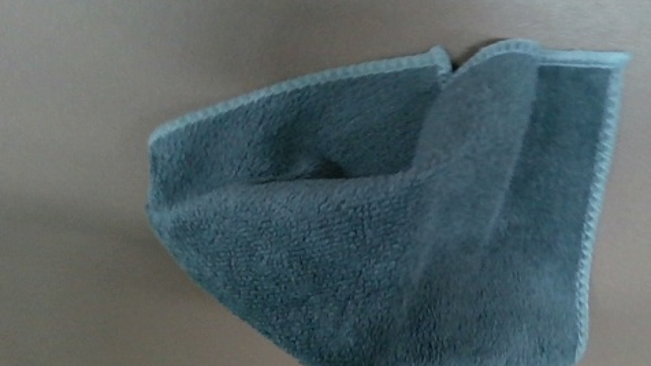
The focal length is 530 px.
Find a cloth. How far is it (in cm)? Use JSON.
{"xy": [408, 261], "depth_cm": 17.6}
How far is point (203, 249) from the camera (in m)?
0.182
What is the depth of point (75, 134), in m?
0.215
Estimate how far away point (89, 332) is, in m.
0.251
